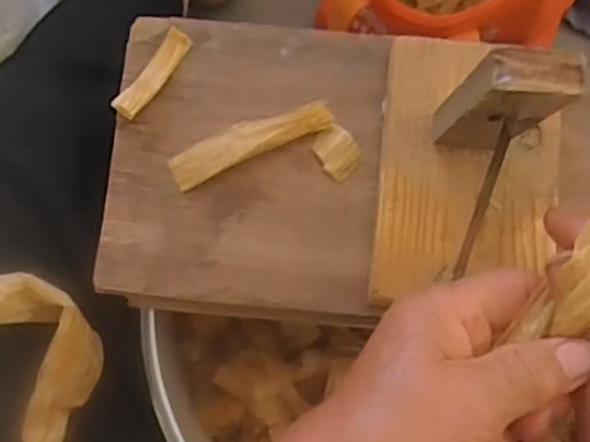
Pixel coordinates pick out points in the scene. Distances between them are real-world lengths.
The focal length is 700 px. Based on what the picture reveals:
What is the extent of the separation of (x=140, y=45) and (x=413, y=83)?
0.500 feet

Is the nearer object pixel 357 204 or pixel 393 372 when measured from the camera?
pixel 393 372

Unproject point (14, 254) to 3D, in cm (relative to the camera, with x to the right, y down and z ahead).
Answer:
(-14.9, 1.8, 36.4)

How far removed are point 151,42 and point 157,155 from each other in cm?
6.8

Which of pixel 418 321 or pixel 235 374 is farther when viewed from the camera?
pixel 235 374

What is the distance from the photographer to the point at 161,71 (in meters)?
0.382

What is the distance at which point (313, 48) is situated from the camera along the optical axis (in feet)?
1.286

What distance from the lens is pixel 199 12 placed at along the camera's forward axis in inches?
28.39

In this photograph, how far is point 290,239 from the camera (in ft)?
1.199

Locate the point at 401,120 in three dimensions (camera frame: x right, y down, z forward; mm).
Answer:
(55, -52, 362)

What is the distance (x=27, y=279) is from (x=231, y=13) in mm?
448

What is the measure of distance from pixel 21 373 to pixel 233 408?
0.402ft

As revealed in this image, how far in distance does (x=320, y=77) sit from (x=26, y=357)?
223mm

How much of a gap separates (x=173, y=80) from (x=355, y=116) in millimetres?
102

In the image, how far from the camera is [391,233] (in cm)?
34.9

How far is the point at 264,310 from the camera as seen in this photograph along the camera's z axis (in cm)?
36.0

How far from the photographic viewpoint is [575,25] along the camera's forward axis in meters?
0.750

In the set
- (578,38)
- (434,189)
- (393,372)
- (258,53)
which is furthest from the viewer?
(578,38)

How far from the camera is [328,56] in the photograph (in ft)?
1.285

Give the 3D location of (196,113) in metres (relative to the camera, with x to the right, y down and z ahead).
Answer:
(-0.054, -0.059, 0.381)

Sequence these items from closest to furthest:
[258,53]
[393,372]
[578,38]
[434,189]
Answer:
[393,372] → [434,189] → [258,53] → [578,38]

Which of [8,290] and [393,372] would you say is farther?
[8,290]

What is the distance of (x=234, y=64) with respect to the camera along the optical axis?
0.386 m
